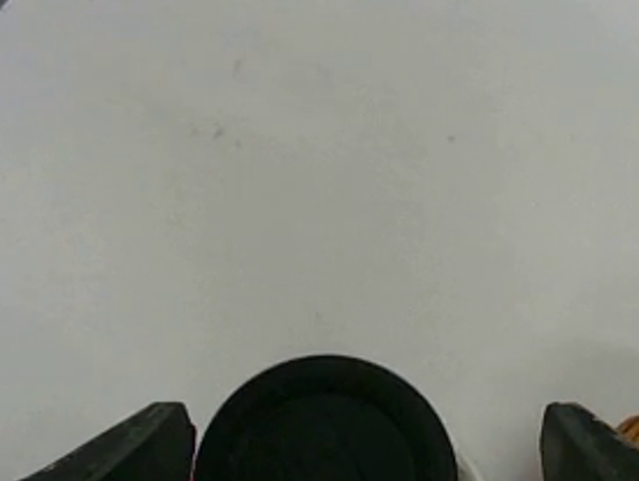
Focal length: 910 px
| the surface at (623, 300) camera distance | 37.5 centimeters |
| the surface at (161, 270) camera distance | 39.1 centimeters |
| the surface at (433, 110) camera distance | 41.8 centimeters |
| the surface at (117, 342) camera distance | 37.8 centimeters |
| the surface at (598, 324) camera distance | 37.2 centimeters |
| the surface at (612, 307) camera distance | 37.4 centimeters |
